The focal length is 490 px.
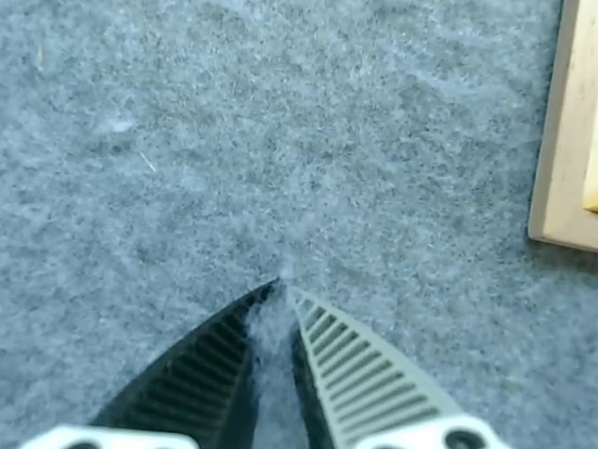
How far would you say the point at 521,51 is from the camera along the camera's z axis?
0.417ft

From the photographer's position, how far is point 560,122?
0.411 feet

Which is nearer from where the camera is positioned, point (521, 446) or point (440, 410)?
point (440, 410)

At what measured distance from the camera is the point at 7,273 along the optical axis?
127 mm

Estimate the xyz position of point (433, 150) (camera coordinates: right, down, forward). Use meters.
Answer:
(0.035, -0.019, 0.126)

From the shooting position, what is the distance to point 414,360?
0.124 m

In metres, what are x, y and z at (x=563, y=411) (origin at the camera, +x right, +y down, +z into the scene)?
(0.067, 0.047, 0.124)

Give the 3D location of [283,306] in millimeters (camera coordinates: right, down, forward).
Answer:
(-4, 21, 123)

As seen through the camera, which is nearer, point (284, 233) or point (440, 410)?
point (440, 410)

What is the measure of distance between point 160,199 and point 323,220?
0.139ft

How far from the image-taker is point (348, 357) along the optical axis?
0.100 meters

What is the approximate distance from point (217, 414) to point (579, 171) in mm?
104

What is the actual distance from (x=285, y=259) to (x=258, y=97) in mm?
43

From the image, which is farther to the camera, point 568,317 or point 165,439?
point 568,317

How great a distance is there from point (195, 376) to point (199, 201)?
0.047 metres

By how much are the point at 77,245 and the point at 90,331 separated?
0.072 feet

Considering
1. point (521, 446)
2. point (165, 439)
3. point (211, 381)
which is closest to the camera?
point (165, 439)

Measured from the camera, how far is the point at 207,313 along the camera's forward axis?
0.412ft

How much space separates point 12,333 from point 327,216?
0.085 metres

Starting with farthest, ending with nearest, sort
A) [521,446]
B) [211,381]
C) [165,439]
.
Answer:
[521,446], [211,381], [165,439]

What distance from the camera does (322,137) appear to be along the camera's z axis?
127 millimetres

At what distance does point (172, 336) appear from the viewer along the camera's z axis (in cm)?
12.6

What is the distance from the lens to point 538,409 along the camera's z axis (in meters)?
0.124
